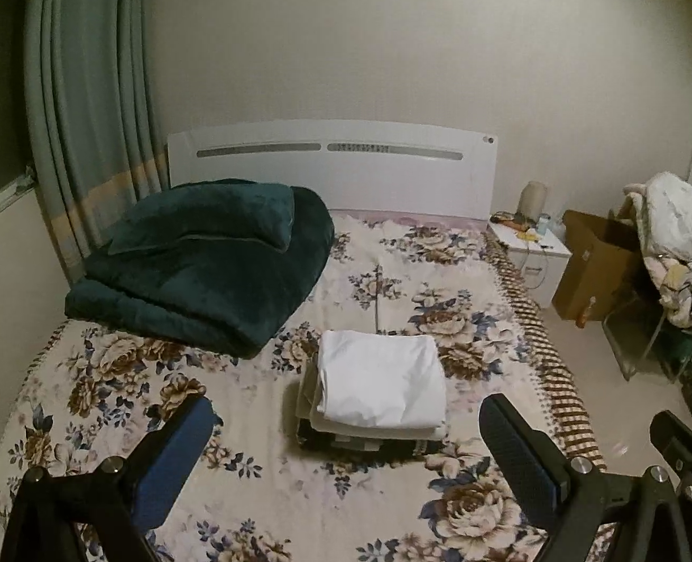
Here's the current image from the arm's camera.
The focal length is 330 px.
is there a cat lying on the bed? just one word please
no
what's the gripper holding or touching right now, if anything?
it doesn't seem to be holding anything.
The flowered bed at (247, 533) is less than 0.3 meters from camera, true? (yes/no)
No.
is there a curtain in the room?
yes, on the left side
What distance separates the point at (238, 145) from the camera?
1.77 meters.
